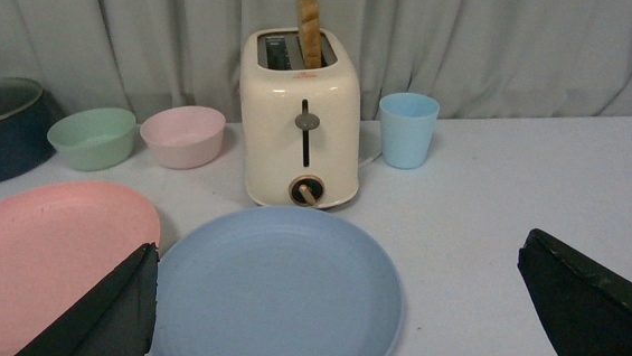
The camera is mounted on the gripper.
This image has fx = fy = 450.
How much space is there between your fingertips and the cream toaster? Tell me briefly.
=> 355 mm away.
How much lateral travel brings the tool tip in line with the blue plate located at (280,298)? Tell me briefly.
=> Roughly 13 mm left for the blue plate.
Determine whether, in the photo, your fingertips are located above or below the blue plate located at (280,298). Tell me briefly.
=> In the photo, the fingertips are above the blue plate located at (280,298).
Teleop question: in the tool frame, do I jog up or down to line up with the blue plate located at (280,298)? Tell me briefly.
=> Move down.
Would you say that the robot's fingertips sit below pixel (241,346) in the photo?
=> No.
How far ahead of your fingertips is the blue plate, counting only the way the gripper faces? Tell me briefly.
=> About 211 mm.
